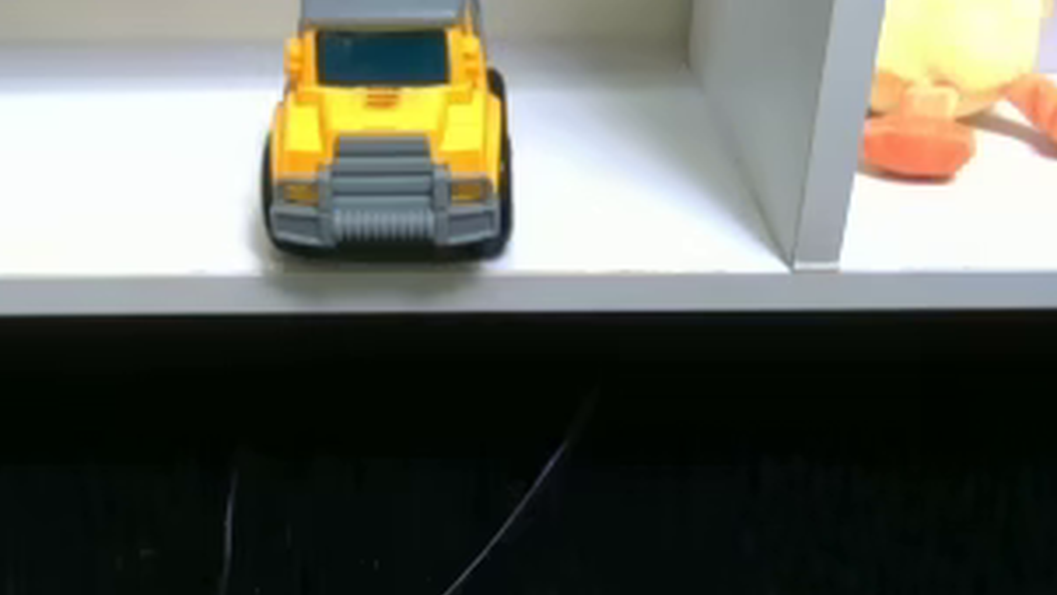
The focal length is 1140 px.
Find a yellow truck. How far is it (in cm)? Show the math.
Pixel: (386, 89)
Edge pixels: (285, 91), (502, 91)
Apparent size = 502 − 285 = 217 px
Actual size ≈ 5.4 cm
Depth = focal length × actual size ÷ apparent size = 1140 × 5.4 ÷ 217 = 28.4 cm
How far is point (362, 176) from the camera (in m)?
0.27
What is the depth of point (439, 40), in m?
0.28
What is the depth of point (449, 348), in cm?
43.5
